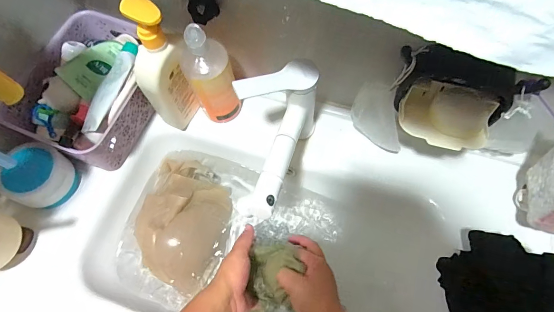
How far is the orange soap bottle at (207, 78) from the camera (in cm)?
50.4
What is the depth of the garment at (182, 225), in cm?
57.1
